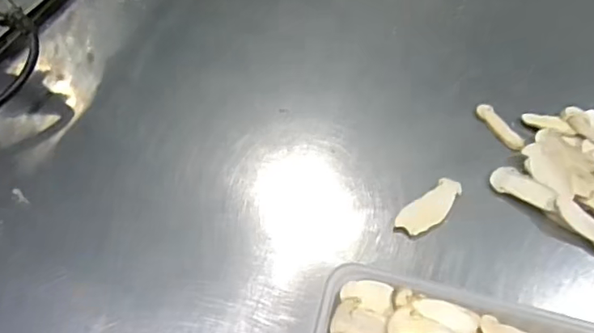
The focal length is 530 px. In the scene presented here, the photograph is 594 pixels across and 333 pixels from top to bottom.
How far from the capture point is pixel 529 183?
1.277ft

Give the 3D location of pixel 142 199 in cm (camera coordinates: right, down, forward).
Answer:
(-11.5, 2.4, 39.4)

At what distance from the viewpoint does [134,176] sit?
0.401 metres

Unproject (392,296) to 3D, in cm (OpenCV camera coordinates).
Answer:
(5.7, 7.7, 31.3)

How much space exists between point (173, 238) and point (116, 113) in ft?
0.379

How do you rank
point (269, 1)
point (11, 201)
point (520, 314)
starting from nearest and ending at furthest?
point (520, 314), point (11, 201), point (269, 1)

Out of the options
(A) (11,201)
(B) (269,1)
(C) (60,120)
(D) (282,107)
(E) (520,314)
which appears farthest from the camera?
(B) (269,1)

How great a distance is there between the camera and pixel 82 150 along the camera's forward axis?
0.398 meters

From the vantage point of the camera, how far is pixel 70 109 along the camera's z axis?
16.47 inches

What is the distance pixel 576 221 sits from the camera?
373mm

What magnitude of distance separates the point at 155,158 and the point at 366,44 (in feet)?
0.729

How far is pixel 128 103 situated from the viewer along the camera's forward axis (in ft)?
1.420

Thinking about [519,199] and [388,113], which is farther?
[388,113]

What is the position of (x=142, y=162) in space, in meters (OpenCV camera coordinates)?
(-0.119, -0.003, 0.408)

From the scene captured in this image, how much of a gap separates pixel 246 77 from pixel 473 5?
0.760ft

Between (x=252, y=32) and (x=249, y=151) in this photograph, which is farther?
(x=252, y=32)

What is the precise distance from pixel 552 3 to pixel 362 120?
239 mm

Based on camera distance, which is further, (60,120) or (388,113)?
(388,113)

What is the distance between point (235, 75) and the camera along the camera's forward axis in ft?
1.536

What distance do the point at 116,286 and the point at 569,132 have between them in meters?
0.362

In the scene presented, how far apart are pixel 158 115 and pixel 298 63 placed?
0.137m

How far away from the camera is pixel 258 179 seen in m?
0.431

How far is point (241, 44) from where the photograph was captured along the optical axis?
489 mm
